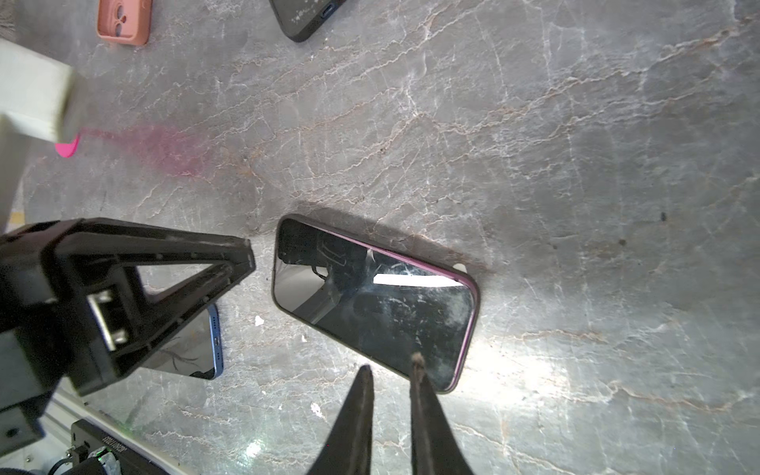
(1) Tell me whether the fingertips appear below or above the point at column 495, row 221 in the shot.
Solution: below
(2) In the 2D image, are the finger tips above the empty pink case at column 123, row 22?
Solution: no
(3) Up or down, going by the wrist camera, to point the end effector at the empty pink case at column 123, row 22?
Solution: up
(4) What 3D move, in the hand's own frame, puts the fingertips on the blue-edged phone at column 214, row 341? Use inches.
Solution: left: 6.3, down: 4.5 and forward: 4.7
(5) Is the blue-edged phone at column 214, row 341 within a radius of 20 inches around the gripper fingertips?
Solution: yes
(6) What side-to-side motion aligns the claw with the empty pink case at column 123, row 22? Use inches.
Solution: left: 11.3
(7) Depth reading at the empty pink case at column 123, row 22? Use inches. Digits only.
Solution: 11.5
